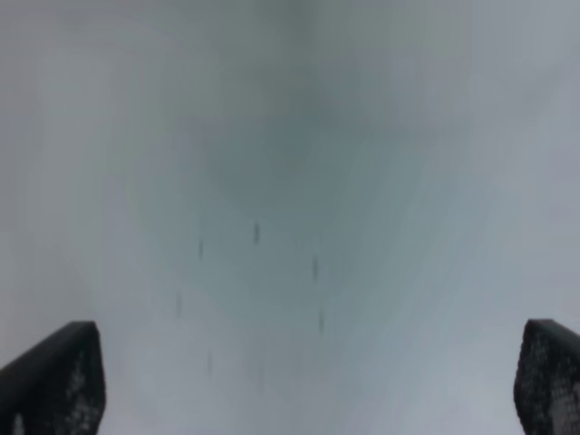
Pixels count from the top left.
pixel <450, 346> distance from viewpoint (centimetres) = 30.3
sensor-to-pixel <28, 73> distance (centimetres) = 28.6
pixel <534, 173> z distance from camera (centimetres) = 28.5
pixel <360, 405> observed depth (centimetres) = 31.1
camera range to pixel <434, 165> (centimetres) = 28.6
